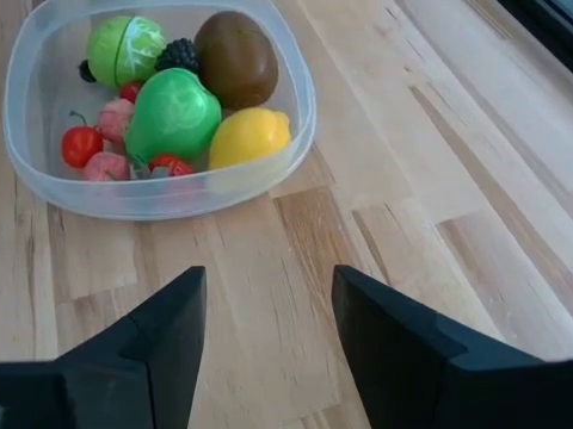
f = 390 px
Held up as a printed transparency and seen from its printed side, which side of the tupperware would the yellow lemon be on, left or right?

right

Suppose wrapping paper unrolled sideways across the frame reached the yellow lemon first and the tupperware second. Which edge, left or right, did it start at?

right

